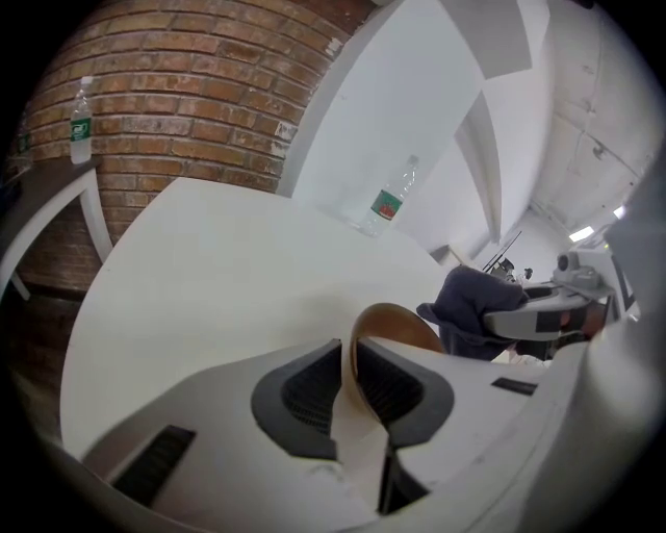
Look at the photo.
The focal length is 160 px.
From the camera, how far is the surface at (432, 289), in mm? 353 millimetres
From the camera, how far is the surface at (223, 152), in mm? 322 millimetres
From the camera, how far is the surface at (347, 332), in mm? 159 millimetres
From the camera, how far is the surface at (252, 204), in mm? 252 millimetres
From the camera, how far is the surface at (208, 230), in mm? 160 millimetres
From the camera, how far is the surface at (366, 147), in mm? 329 millimetres
